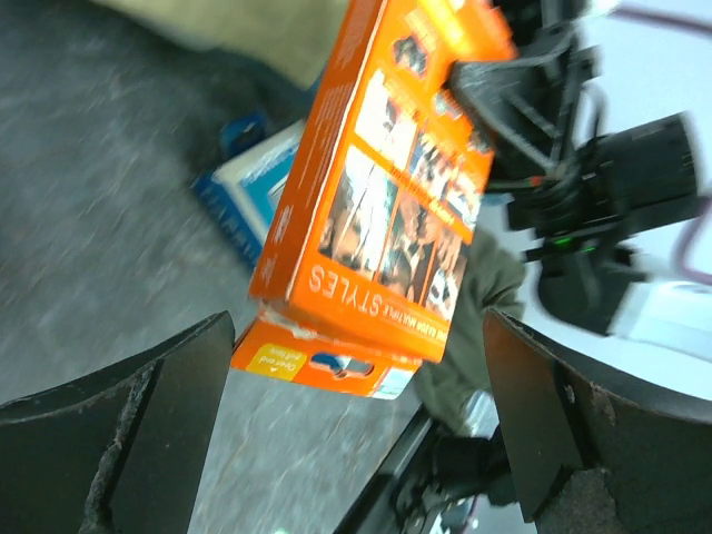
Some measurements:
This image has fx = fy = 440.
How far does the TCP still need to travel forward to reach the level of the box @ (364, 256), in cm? 2.5 centimetres
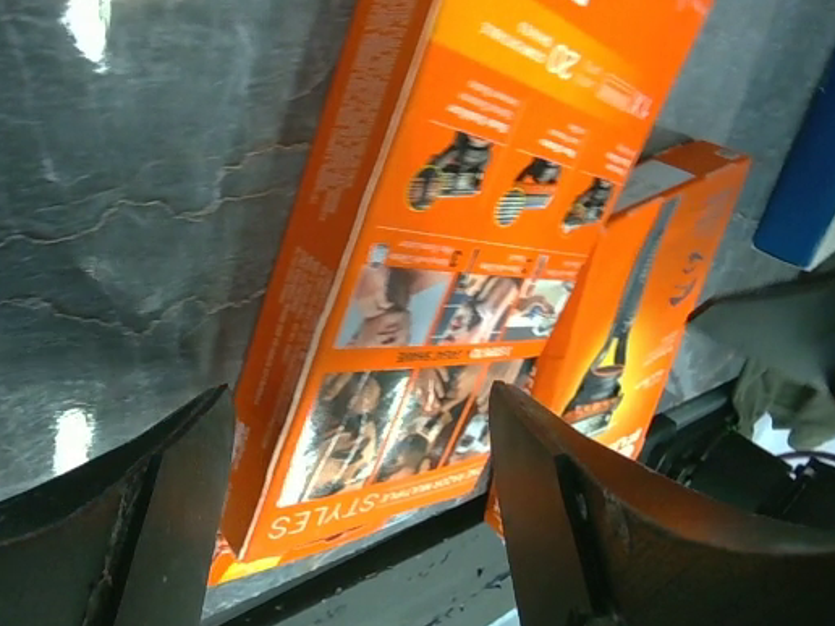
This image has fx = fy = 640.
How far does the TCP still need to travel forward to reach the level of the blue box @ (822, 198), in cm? 18.1 centimetres
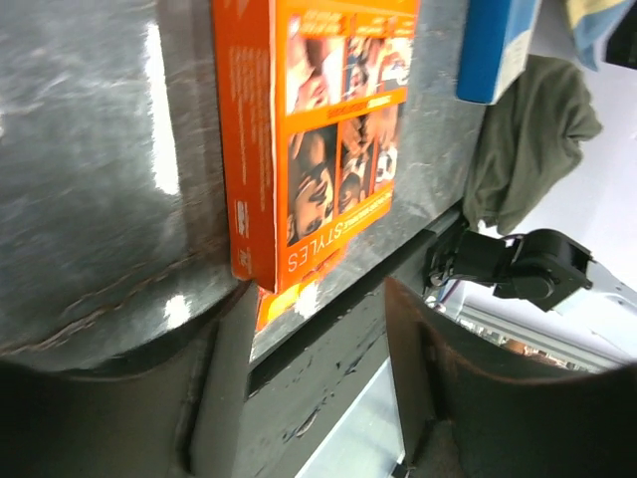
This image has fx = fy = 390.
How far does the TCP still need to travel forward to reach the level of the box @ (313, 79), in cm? 3.6 centimetres
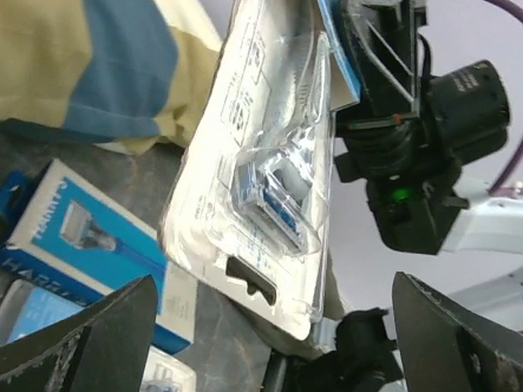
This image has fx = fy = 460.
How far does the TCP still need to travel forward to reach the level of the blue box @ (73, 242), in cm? 16.4 centimetres
